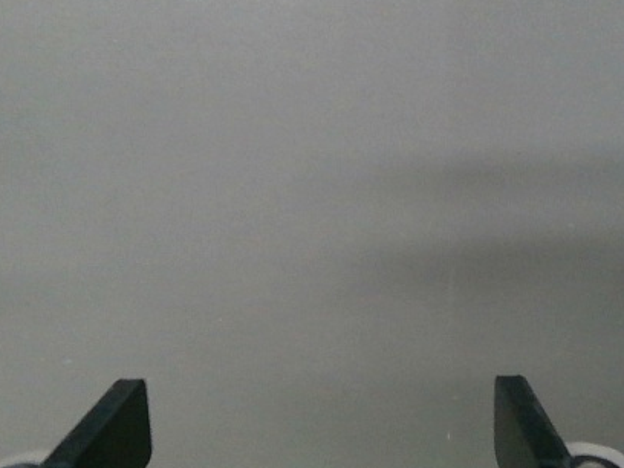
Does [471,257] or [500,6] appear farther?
[471,257]

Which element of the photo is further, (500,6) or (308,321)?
(308,321)

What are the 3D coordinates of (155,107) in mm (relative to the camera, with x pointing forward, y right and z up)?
(521, -135, 110)

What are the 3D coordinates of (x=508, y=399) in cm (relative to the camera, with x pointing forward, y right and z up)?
(13.7, 4.6, -3.8)

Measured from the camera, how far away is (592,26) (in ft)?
1.51

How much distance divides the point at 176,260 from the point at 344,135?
0.20 meters

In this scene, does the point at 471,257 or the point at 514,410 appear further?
the point at 471,257

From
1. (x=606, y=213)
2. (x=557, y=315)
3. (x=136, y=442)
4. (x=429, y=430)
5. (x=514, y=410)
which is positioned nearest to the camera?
(x=514, y=410)

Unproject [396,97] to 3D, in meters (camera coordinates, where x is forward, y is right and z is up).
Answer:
(0.496, 0.073, 0.117)

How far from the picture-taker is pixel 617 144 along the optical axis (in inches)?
19.31

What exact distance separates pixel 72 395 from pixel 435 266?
38.6cm

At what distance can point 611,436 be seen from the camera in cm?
58.7

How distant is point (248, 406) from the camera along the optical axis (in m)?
0.61

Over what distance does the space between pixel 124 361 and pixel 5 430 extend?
15.6 centimetres

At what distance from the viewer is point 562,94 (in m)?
0.48

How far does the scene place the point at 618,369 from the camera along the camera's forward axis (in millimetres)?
561

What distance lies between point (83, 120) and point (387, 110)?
0.876ft

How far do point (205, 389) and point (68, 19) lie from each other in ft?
1.20

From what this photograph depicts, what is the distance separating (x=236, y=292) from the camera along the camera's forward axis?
0.57m

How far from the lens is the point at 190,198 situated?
0.55 m

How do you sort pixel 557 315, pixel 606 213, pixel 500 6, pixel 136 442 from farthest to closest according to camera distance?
pixel 557 315 → pixel 606 213 → pixel 500 6 → pixel 136 442

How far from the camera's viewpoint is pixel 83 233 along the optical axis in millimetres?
567

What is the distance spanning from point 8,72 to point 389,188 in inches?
13.60
